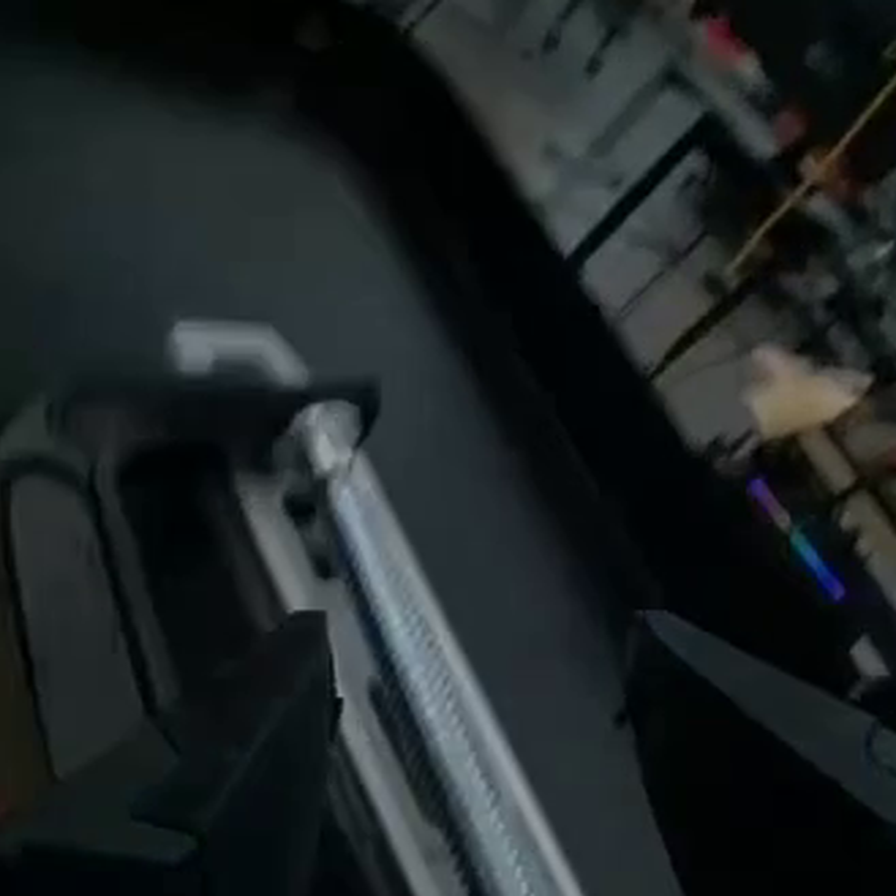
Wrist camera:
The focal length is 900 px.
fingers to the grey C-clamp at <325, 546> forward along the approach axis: 2.8in
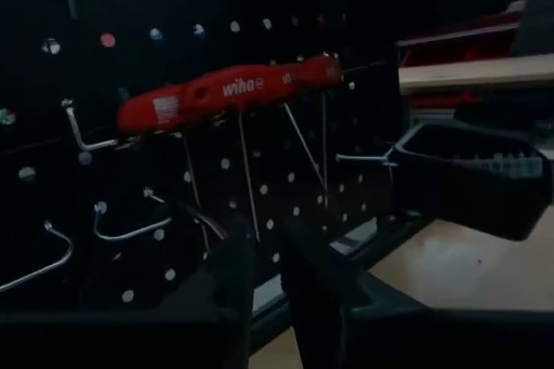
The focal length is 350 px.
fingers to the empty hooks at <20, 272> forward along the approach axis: 2.7in
